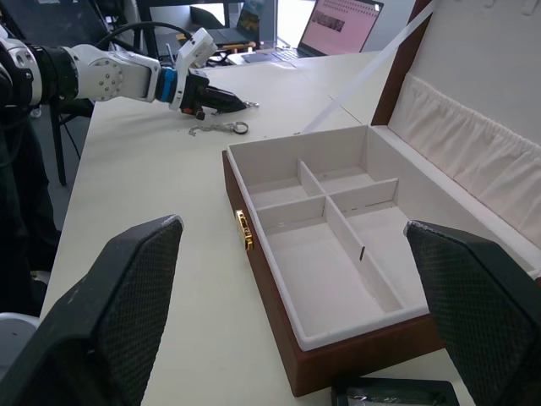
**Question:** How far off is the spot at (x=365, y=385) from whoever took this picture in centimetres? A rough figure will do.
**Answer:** 20 cm

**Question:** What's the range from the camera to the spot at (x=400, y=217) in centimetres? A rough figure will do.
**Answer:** 33 cm

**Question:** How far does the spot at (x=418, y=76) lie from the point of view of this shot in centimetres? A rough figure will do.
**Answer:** 32 cm

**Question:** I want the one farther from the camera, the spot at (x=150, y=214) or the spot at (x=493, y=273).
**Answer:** the spot at (x=150, y=214)

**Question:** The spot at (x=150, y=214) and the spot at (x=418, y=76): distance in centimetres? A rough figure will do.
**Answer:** 30 cm

